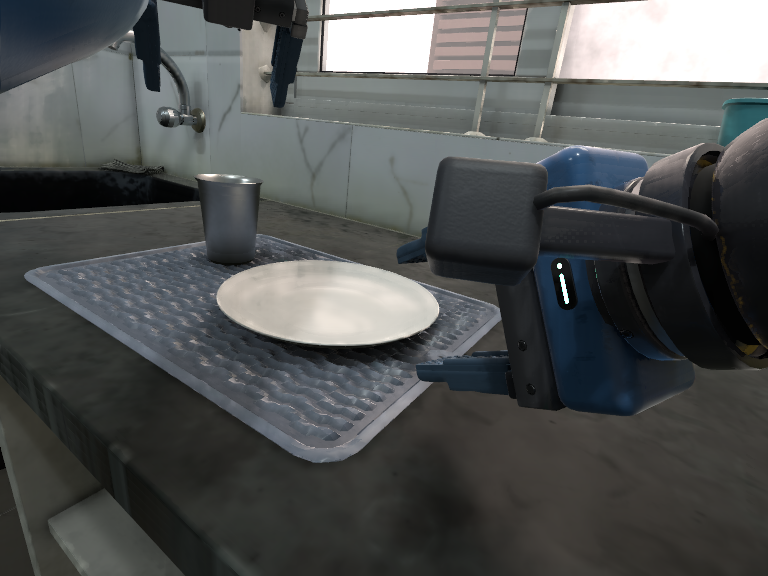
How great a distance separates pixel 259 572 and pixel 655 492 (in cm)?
20.6

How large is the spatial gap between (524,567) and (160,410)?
20.8cm

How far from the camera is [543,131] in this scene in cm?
70.3

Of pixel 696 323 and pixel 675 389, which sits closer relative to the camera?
pixel 696 323

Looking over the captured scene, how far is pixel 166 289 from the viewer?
0.402 metres

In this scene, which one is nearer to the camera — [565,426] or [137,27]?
[565,426]

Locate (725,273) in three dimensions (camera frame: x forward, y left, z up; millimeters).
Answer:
(102, -85, 4)

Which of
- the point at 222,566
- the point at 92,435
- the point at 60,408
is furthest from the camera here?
the point at 60,408

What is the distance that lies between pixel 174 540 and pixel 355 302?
9.68 inches

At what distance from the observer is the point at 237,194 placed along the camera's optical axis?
0.448 meters

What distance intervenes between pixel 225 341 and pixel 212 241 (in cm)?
19.5

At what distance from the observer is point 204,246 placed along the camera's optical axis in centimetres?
54.0

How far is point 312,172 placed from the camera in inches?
33.77

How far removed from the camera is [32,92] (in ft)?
3.217

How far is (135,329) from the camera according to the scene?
32.3cm

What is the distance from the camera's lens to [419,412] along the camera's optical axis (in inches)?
10.50

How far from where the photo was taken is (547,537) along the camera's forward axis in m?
0.190

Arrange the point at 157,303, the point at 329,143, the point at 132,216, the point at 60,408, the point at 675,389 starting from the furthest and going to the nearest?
the point at 329,143 > the point at 132,216 > the point at 157,303 > the point at 60,408 > the point at 675,389

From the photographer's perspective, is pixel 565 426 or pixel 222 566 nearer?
pixel 222 566

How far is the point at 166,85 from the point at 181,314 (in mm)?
986

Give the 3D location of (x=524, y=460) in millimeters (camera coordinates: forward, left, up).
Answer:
(235, -81, -99)

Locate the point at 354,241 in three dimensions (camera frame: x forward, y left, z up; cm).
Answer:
(67.0, 4.8, 7.6)

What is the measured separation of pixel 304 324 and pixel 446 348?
12.2 cm
